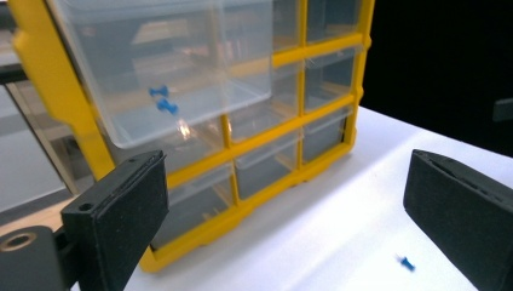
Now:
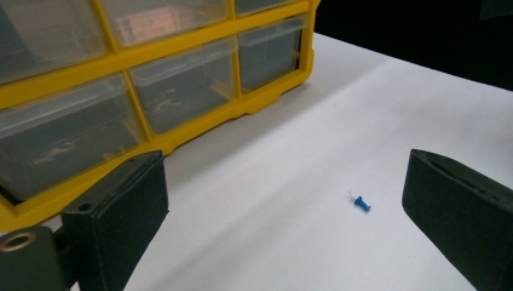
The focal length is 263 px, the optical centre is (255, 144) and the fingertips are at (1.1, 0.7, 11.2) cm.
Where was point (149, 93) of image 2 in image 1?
[243, 173]
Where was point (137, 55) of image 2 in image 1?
[241, 148]
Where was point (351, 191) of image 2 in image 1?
[397, 252]
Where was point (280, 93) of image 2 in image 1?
[329, 163]
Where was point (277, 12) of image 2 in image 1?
[331, 106]
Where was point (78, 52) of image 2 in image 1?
[207, 150]
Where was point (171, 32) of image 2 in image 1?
[262, 130]
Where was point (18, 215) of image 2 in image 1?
[157, 260]
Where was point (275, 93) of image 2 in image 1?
[326, 164]
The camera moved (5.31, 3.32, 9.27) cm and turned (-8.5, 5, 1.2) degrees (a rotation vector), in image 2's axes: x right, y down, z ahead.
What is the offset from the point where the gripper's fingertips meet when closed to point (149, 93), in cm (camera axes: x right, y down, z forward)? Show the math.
In image 1: (243, 173)
Lens distortion: small
Without the rotation = (243, 173) rotated by (8.5, -5, -1.2) degrees = (220, 134)
Shift in x = 220 − 149 = 71 px
Pixels from centre = 220 − 255 = -35 px
Depth = (focal length × move right − pixels from centre × move ahead) / shift = (263 × 5.31 − (-35) × 9.27) / 71 = (1396.53 − (-324.45)) / 71 = 1720.98 / 71 = 24.2 cm
Right of the camera = (x − centre x) × depth / focal length = (149 − 255) × 24.2 / 263 = -9.8 cm
Down from the camera = (y − centre y) × depth / focal length = (93 − 144) × 24.2 / 263 = -4.7 cm
From the fingertips = (right, down, depth) − fingertips = (-9.8, -4.7, 24.2) − (1.1, 0.7, 11.2) = (-10.9, -5.4, 13.0) cm
Between the fingers? no
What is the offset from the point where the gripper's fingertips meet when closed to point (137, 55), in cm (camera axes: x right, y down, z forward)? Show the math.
In image 1: (241, 148)
Lens distortion: small
Without the rotation = (241, 148) rotated by (8.5, -5, -1.2) degrees = (217, 109)
Shift in x = 217 − 137 = 80 px
Pixels from centre = 217 − 255 = -38 px
Depth = (focal length × move right − pixels from centre × move ahead) / shift = (263 × 5.31 − (-38) × 9.27) / 80 = (1396.53 − (-352.26)) / 80 = 1748.79 / 80 = 21.9 cm
Right of the camera ≈ -10.0 cm
Down from the camera ≈ -7.5 cm
From the fingertips = (right, down, depth) − fingertips = (-10.0, -7.5, 21.9) − (1.1, 0.7, 11.2) = (-11.1, -8.2, 10.7) cm
Between the fingers? no
